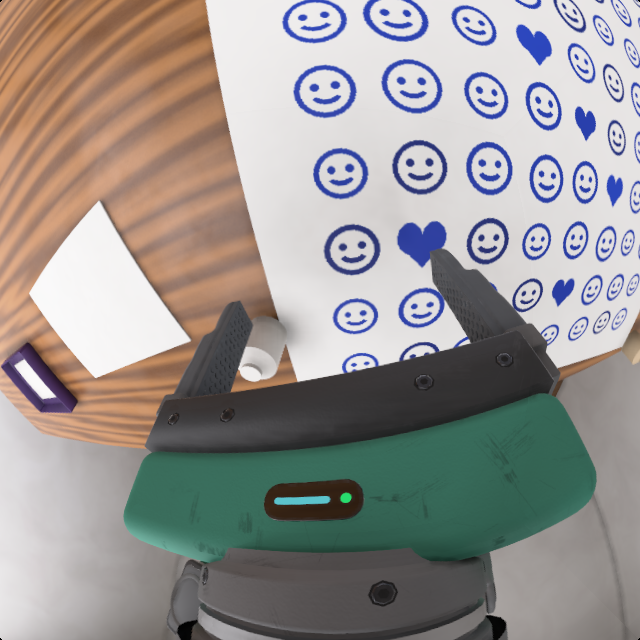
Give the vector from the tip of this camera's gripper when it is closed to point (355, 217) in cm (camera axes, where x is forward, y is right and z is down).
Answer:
(2.3, 1.6, -5.3)

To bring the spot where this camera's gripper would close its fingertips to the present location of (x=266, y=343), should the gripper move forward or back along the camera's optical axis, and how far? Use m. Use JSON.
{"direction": "forward", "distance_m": 0.051}

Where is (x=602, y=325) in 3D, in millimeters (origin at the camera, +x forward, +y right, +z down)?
(221, 376, 7)

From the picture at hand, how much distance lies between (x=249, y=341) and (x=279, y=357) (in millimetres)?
28

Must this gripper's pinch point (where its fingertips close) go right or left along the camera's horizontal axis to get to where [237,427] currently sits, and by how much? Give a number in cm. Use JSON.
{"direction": "left", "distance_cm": 2.9}

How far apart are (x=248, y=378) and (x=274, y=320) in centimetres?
5.3

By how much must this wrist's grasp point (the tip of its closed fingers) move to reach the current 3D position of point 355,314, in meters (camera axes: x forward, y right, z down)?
(0.070, 0.021, 0.012)

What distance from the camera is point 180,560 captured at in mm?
1403

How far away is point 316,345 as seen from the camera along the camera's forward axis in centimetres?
24.2

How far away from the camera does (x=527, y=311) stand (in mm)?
214

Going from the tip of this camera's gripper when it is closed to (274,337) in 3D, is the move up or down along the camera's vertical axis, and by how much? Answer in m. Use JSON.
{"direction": "down", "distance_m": 0.031}

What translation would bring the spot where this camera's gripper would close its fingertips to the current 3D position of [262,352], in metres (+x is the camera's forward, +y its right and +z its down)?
(0.044, -0.051, 0.041)

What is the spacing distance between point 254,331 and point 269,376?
38 mm

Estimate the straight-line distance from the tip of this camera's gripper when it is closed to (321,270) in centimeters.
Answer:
5.2

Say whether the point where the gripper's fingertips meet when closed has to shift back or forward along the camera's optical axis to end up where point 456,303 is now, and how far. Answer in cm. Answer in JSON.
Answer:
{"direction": "back", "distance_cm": 4.2}

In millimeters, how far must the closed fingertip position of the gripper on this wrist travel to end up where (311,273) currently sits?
55

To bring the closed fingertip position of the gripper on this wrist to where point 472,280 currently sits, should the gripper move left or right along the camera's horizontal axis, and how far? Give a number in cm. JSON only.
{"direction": "right", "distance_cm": 5.5}

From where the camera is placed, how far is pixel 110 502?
3.736 ft

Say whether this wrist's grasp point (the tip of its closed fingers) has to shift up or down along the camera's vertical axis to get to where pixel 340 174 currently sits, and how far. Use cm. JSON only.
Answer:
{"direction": "up", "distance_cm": 7.7}

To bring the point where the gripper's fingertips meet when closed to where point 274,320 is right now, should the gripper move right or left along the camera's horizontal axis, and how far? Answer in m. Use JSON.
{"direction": "left", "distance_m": 0.047}
